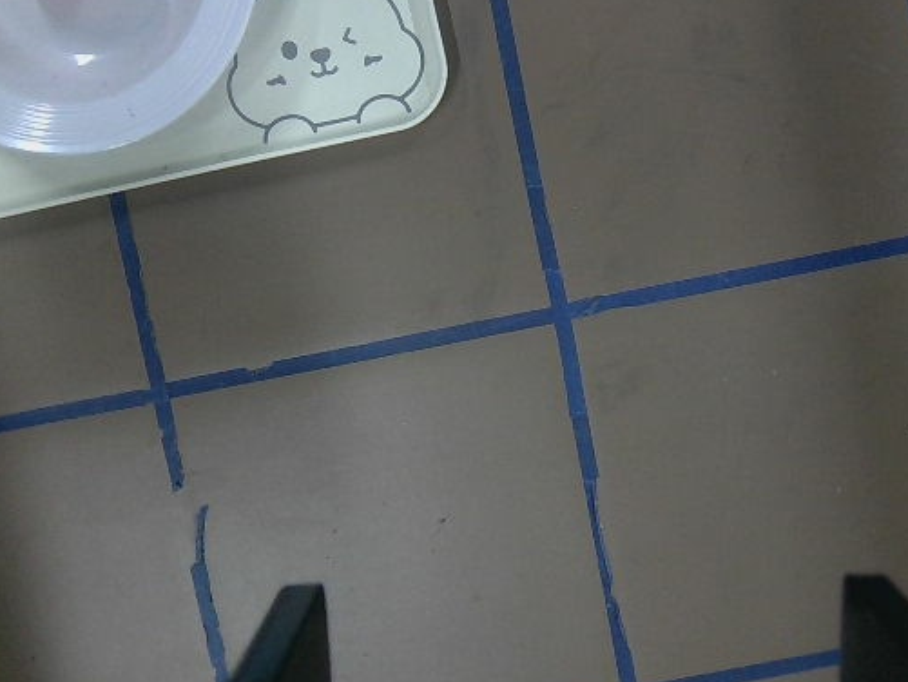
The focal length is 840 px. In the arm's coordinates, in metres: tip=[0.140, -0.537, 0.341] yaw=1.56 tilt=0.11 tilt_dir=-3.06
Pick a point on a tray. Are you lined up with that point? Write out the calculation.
Tray: pixel (341, 49)
Going straight down, the gripper lands at: (545, 391)
Offset right in the image ≈ -0.114 m
Offset up in the image ≈ 0.201 m
Image right, in the arm's axes = (cos(yaw), sin(yaw)) = (cos(1.56), sin(1.56)) = (0.011, 1.000)
Image up, in the arm's axes = (-sin(yaw), cos(yaw)) = (-1.000, 0.011)
Move = offset right × image right + offset up × image up = -0.114 × (0.011, 1.000) + 0.201 × (-1.000, 0.011) = (-0.202, -0.112) m
New position = tip + move = (0.140, -0.537) + (-0.202, -0.112) = (-0.062, -0.649) m
Distance to move = √((-0.202)² + (-0.112)²) = 0.231 m
Lined up (within 0.02 m)? 0.231 ≥ 0.02, so no
